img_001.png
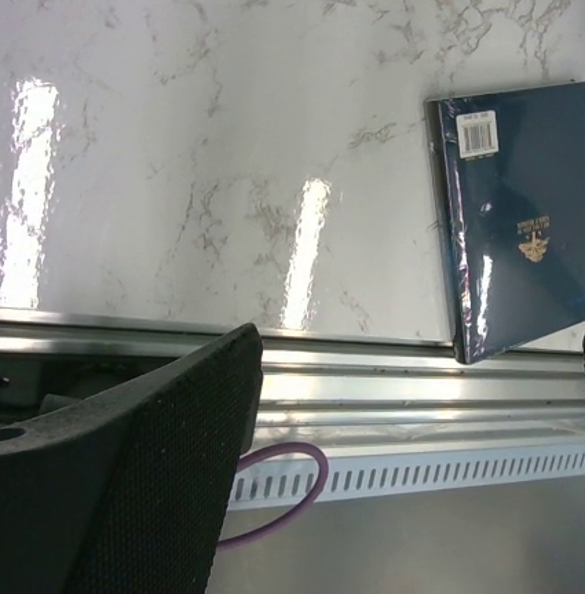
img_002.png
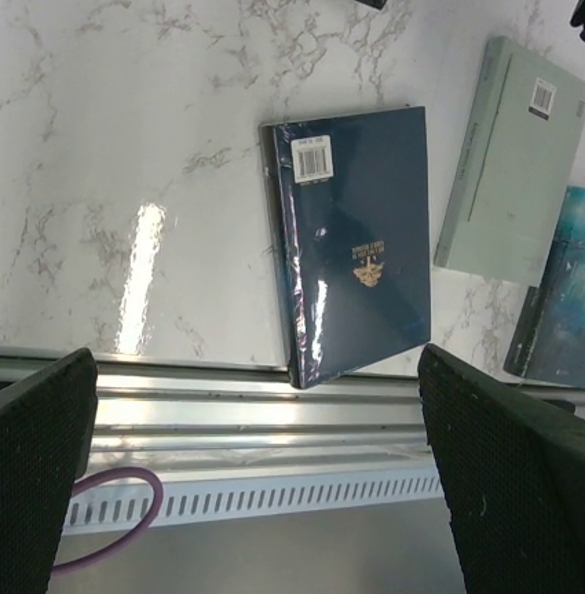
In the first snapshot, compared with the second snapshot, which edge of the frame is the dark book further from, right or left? Left
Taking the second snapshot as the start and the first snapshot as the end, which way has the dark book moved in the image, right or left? Right
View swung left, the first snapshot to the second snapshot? No
